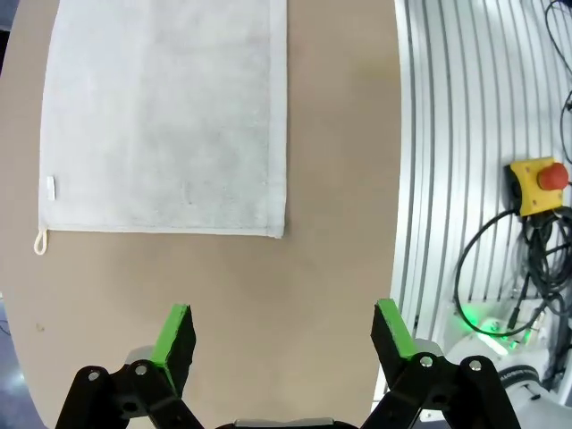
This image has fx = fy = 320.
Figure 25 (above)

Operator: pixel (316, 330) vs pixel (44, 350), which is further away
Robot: Pixel (44, 350)
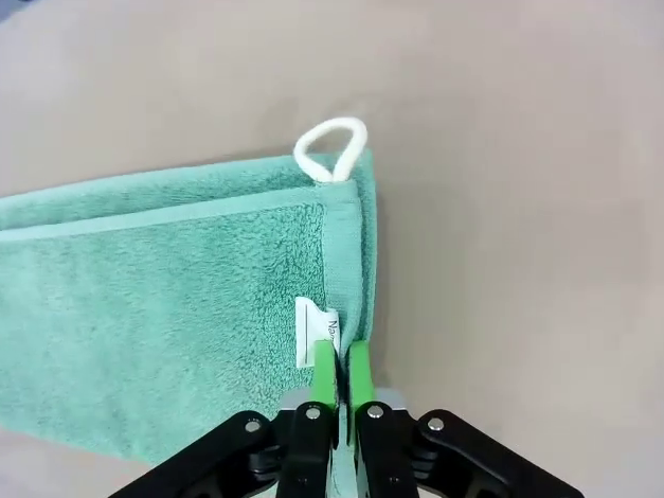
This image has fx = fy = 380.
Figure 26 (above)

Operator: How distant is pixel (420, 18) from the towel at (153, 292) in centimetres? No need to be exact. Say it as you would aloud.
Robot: Twenty centimetres
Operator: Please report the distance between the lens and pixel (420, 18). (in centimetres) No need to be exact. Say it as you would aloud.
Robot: Seventeen centimetres
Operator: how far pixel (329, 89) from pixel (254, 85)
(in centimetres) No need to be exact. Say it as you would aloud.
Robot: Four centimetres
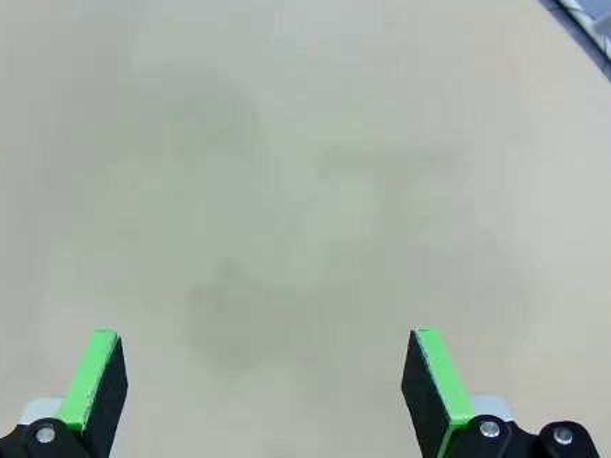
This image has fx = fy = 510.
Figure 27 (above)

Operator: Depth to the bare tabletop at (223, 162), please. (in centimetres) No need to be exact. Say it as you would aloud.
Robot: Twenty-seven centimetres
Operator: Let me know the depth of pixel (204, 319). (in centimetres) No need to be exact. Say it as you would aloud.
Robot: Twenty-six centimetres
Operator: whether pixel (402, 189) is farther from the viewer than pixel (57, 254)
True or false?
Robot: True
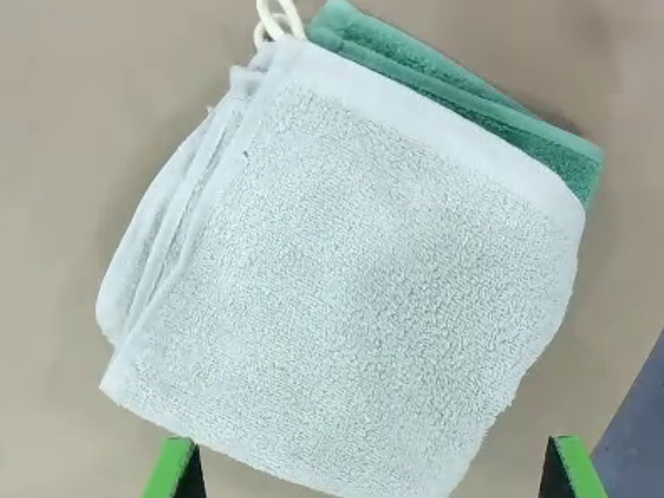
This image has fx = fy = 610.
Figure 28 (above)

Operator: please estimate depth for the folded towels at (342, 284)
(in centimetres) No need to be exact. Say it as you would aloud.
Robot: Twenty-five centimetres
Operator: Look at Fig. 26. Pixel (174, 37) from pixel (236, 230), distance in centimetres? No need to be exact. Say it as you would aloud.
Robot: Eleven centimetres
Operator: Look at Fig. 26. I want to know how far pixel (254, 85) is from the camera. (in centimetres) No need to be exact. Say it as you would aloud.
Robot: Eighteen centimetres
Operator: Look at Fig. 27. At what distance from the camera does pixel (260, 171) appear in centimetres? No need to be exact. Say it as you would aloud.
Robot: Twenty-seven centimetres
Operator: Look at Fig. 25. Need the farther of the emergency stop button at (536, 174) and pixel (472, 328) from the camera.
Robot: Pixel (472, 328)
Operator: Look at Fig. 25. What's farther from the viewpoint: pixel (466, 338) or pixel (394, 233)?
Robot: Pixel (466, 338)
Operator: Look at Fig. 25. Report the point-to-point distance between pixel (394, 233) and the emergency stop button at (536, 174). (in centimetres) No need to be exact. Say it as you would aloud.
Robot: Twenty-six centimetres
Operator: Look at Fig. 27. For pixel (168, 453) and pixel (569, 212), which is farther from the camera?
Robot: Pixel (569, 212)
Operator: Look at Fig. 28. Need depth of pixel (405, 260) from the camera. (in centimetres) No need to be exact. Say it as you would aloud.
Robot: Twenty-five centimetres
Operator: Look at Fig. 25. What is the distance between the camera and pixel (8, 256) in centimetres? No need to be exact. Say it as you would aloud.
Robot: Thirty-seven centimetres
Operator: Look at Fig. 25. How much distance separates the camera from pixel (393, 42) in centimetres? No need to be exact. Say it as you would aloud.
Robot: Twenty-nine centimetres
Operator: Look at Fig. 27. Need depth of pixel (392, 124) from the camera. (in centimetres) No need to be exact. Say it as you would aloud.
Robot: Thirty centimetres
